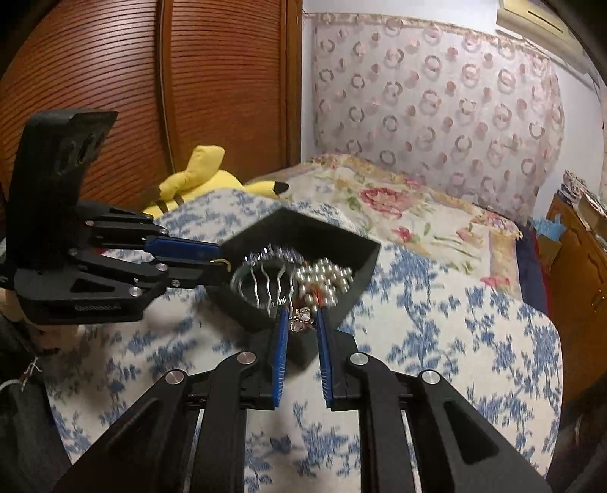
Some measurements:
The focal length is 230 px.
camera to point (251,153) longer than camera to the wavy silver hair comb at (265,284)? Yes
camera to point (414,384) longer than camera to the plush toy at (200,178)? No
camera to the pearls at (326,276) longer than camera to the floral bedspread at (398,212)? No
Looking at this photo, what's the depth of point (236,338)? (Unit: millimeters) 204 millimeters
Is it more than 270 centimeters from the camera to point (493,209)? No
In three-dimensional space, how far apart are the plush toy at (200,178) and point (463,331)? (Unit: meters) 0.730 meters
